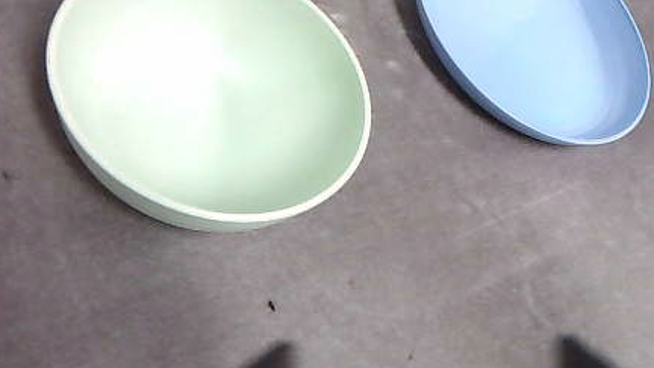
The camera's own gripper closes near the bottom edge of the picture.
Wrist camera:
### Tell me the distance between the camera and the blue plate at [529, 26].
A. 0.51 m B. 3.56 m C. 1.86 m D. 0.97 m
A

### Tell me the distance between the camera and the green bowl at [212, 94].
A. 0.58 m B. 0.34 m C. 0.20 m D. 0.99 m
B

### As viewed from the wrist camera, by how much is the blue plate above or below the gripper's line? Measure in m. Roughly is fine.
up 0.01 m

